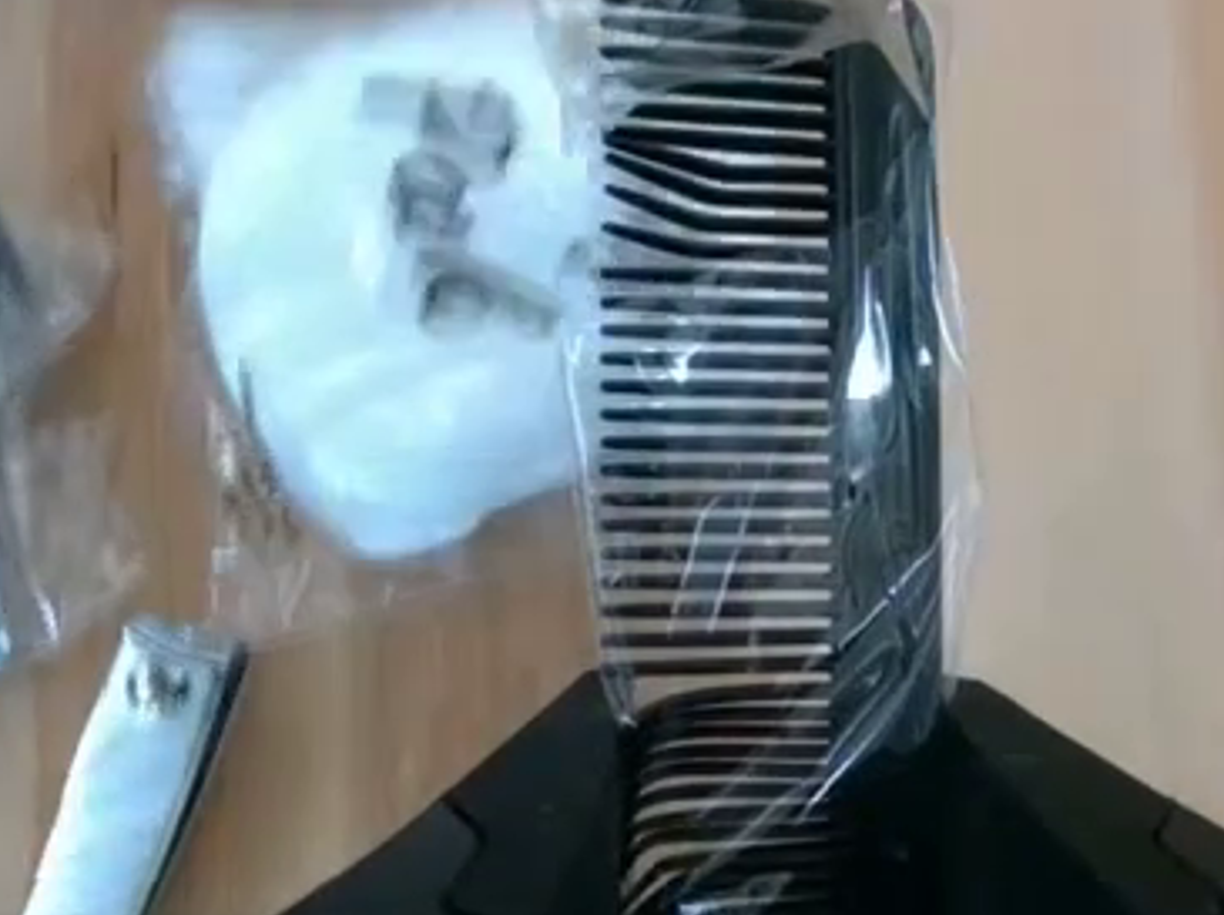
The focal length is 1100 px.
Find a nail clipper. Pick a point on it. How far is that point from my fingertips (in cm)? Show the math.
Where the fingertips would meet: at (772, 711), depth ≈ 10.9 cm
Nail clipper: at (132, 796), depth ≈ 14.1 cm
Ahead = object depth − fingertip depth = 14.1 − 10.9 = 3.2 cm
Right of the fingertips ≈ -8.0 cm
Down from the fingertips ≈ 1.7 cm
Straight-line distance = √(ahead² + right² + down²) = √(3.2² + (-8.0)² + 1.7²) = 8.8 cm
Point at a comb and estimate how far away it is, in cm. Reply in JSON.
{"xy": [752, 219], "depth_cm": 9.0}
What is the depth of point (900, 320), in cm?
9.1
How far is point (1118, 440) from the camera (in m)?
0.164
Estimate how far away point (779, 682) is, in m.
0.089
